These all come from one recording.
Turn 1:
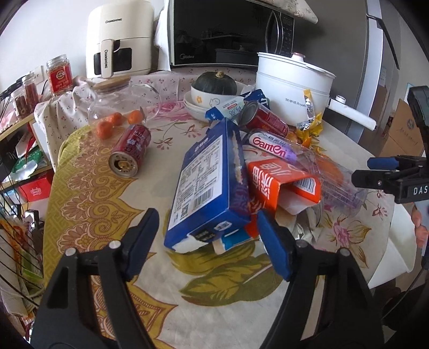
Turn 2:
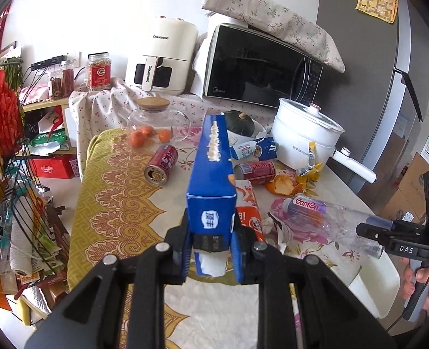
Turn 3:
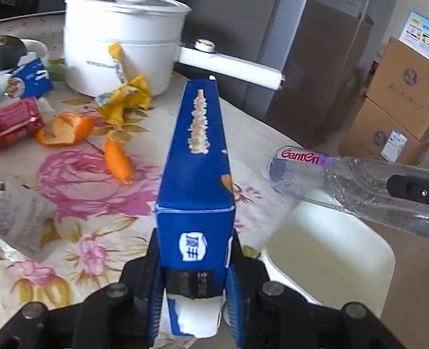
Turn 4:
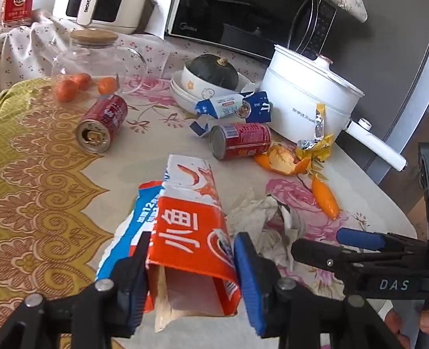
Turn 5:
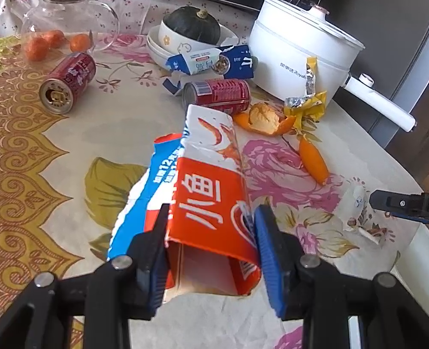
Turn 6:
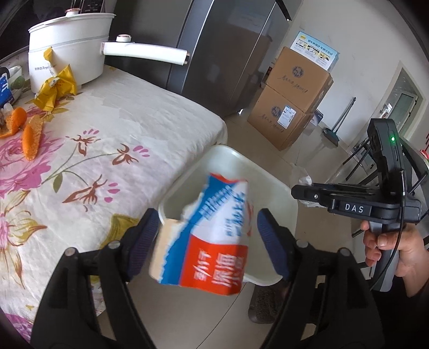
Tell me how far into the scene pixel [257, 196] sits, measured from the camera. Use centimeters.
37.0
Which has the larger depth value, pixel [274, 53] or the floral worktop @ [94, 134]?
pixel [274, 53]
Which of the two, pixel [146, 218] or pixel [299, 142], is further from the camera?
pixel [299, 142]
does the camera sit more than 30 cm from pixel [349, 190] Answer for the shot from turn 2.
Yep.
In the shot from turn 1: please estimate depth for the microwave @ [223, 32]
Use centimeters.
35.6
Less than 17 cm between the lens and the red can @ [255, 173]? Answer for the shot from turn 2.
Nope.
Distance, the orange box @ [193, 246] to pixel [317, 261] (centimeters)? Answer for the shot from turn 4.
10.2
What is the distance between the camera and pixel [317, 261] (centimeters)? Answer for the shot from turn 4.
15.2
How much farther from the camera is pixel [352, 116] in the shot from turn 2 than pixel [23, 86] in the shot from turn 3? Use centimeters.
23.2
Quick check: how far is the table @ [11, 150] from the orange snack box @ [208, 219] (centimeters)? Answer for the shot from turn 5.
24.0
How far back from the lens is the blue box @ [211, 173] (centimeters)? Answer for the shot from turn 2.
9.8
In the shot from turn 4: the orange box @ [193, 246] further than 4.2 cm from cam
Yep.
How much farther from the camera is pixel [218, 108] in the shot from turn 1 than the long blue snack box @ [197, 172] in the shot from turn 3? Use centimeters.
16.8
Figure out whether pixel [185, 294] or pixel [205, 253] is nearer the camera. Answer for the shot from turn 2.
pixel [205, 253]
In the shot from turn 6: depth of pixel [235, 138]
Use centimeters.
87.6
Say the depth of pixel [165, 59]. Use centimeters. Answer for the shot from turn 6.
29.5
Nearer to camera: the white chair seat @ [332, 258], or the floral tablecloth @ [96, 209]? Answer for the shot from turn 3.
floral tablecloth
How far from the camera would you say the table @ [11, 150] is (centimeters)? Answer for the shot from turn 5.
21.4
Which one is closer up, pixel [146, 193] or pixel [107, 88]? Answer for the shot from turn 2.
pixel [146, 193]
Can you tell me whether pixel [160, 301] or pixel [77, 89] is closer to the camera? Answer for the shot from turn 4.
pixel [160, 301]
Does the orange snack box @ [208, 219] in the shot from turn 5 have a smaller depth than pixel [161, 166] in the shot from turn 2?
Yep.
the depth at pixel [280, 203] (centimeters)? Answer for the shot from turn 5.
29.7
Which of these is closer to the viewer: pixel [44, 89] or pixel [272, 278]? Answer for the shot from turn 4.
pixel [272, 278]
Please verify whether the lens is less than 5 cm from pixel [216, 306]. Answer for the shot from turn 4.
Nope.
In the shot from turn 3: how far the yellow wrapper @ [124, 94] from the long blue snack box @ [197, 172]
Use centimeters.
33.7
